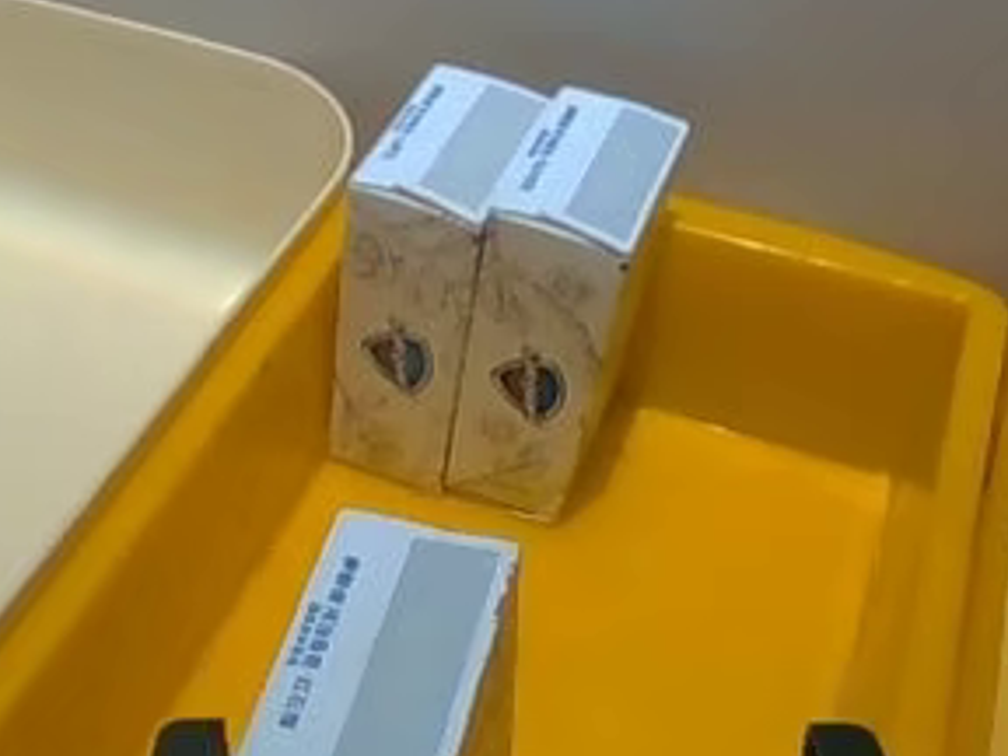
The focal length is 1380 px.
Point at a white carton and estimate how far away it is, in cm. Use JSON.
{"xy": [446, 145], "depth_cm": 33.9}
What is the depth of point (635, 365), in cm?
41.6
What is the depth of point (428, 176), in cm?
32.9
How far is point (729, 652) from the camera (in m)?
0.366
